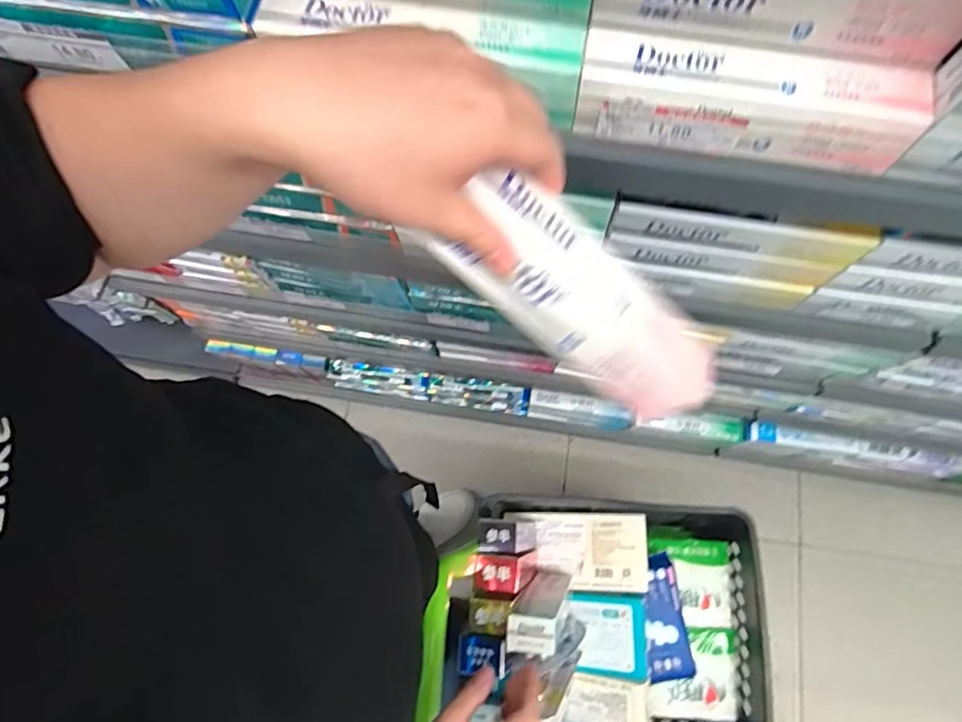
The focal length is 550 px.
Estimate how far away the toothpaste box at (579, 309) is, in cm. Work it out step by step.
Endpoints: (462, 189), (704, 403)
Physical size ≈ 20.6 cm
Apparent size = √((704 − 462)² + (403 − 189)²) = 323 px
Depth = focal length × physical size / apparent size = 550 × 20.6 / 323 = 35.1 cm
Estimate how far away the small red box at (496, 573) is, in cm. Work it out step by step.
Endpoints: (473, 575), (519, 575)
Physical size ≈ 5.9 cm
Apparent size = 519 − 473 = 46 px
Depth = focal length × physical size / apparent size = 550 × 5.9 / 46 = 70.5 cm
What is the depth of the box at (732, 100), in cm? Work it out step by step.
Endpoints: (580, 77), (930, 125)
Physical size ≈ 25.2 cm
Apparent size = √((930 − 580)² + (125 − 77)²) = 353 px
Depth = focal length × physical size / apparent size = 550 × 25.2 / 353 = 39.3 cm
